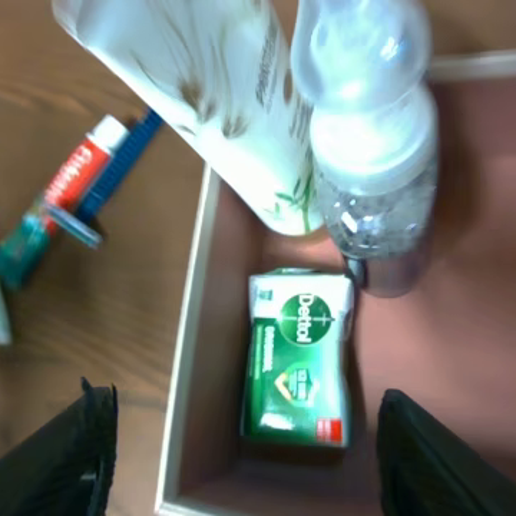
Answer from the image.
If paper is unrolled rightward across the image from beyond both, which of the colgate toothpaste tube or the green-and-white Dettol pack vanishes under it first?
A) the green-and-white Dettol pack B) the colgate toothpaste tube
B
Suppose the robot is aiming for the green-and-white Dettol pack but is positioned above the colgate toothpaste tube by mistake. To fix this, should it move right or left?
A) left B) right
B
Which direction should the colgate toothpaste tube be pushed, away from the camera or toward the camera, so it ends up the same distance from the lens as the green-and-white Dettol pack?
A) toward the camera B) away from the camera
A
